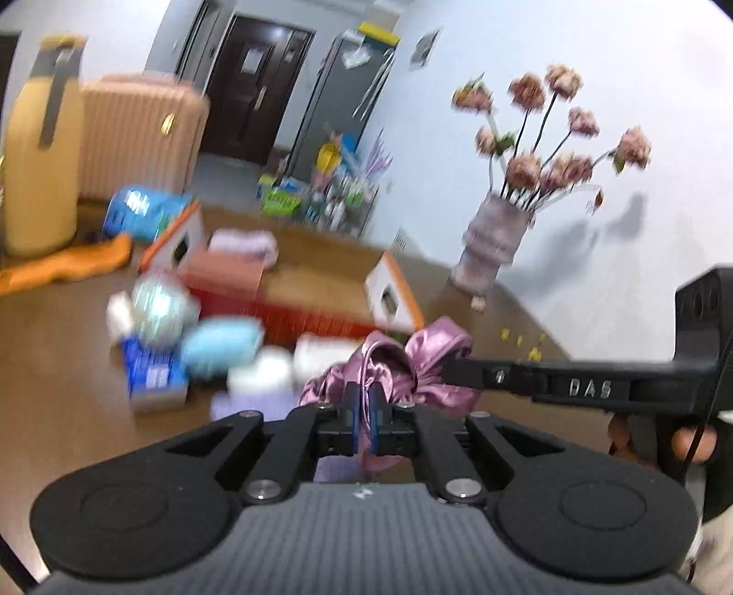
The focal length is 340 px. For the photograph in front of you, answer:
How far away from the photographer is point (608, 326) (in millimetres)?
627

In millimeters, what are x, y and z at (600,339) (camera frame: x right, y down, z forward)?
(532, 77, 640)

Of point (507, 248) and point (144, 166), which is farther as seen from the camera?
point (507, 248)

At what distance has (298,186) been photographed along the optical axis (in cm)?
291.8

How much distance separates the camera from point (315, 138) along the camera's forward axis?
9.276ft

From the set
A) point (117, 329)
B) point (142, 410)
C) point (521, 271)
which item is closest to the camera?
point (142, 410)

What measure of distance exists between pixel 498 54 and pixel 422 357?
1.600m

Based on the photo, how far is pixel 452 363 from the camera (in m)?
0.175

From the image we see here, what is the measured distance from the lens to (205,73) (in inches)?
128.60

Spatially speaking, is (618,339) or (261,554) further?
(618,339)

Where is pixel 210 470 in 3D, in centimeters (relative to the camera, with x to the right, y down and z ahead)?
(-3.3, 3.5, 6.2)

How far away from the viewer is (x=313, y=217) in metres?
2.587

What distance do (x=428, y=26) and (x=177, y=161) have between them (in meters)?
2.457

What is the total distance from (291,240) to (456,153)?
3.813ft

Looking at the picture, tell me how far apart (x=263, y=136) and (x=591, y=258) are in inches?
176.78

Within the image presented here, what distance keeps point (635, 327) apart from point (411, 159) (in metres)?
1.574

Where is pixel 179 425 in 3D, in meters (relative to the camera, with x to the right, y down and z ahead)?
(-0.159, 0.102, 0.250)

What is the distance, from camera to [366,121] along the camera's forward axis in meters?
2.814

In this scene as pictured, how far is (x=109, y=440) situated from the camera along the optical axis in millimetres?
203

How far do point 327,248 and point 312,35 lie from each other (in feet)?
14.981

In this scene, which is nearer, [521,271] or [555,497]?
[555,497]

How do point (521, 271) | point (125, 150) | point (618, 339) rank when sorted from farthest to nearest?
1. point (521, 271)
2. point (618, 339)
3. point (125, 150)

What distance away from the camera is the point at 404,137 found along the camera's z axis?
1969 millimetres
